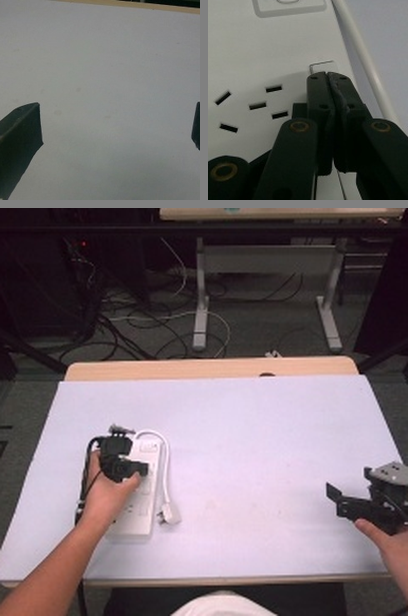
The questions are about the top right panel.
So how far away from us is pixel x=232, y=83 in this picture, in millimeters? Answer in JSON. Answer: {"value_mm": 106}
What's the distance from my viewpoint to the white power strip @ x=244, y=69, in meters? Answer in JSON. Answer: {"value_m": 0.108}
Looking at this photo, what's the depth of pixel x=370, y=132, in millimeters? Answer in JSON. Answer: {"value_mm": 71}
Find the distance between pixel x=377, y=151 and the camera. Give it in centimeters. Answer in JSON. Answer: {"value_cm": 6.3}
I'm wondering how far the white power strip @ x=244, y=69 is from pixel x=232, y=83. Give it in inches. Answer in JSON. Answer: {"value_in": 0.3}
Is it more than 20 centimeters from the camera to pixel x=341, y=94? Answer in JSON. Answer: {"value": false}
